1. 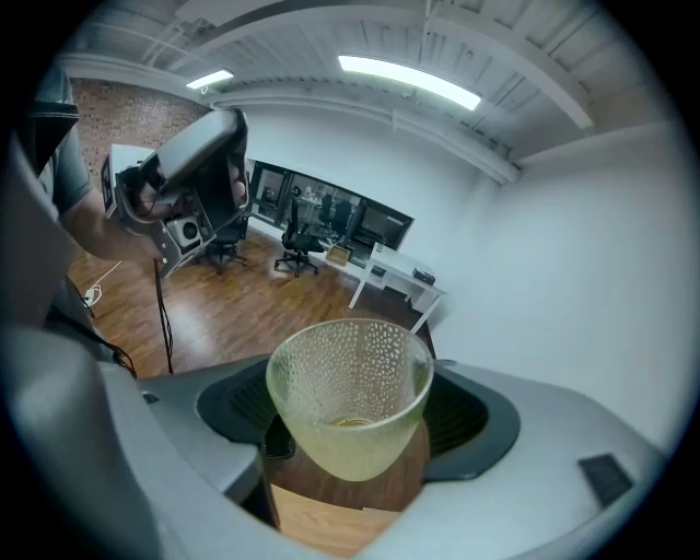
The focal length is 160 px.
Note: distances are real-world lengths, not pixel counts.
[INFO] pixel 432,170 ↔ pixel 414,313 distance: 2.21 m
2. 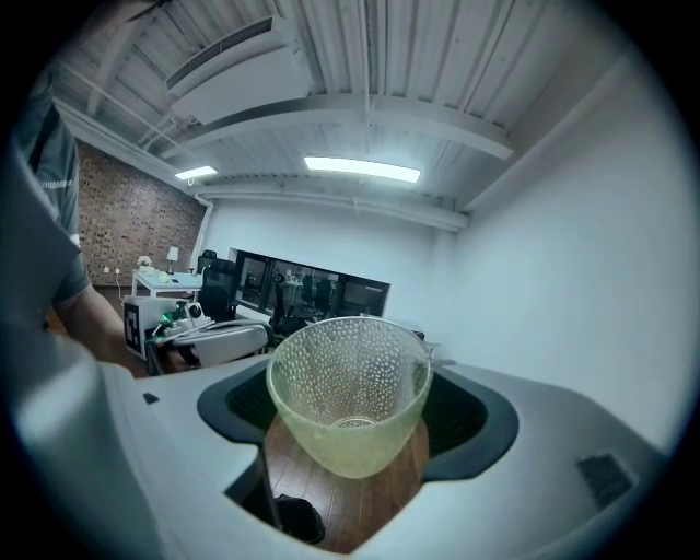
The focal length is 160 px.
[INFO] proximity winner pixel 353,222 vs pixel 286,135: pixel 286,135
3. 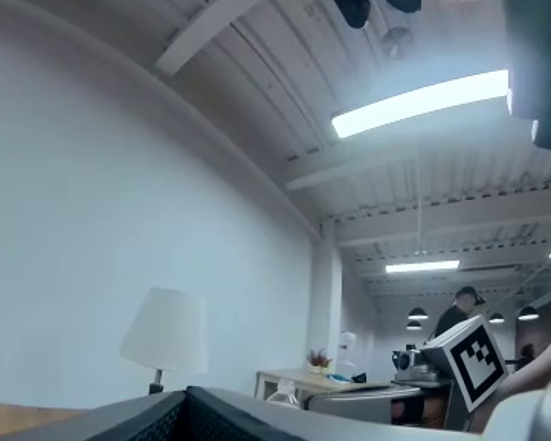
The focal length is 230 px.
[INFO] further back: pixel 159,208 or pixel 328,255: pixel 328,255
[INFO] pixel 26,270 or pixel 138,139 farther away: pixel 138,139
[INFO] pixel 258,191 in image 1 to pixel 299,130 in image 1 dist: 1.56 m
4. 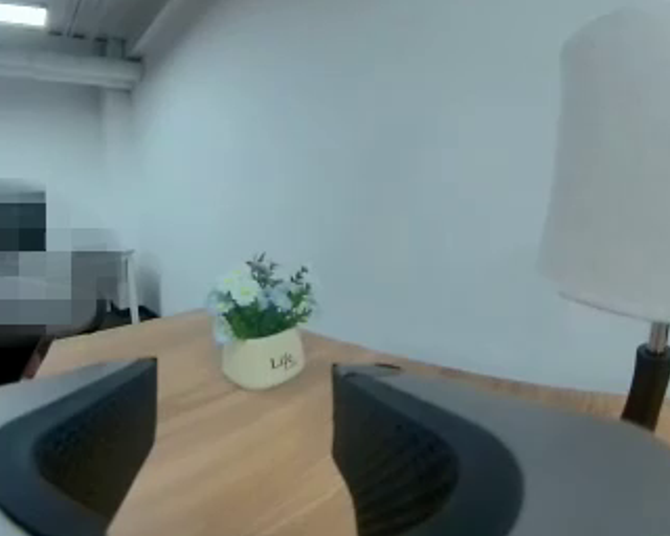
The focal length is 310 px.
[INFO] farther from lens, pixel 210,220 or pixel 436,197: pixel 210,220
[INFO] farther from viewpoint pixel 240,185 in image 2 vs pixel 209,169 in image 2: pixel 240,185 in image 2
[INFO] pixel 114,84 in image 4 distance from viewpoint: 2.04 m
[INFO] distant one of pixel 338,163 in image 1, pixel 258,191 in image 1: pixel 258,191 in image 1
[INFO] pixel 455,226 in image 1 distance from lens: 2.21 m
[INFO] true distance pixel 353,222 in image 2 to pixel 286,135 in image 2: 1.73 m
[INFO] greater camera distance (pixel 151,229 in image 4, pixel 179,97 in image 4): pixel 151,229 in image 4
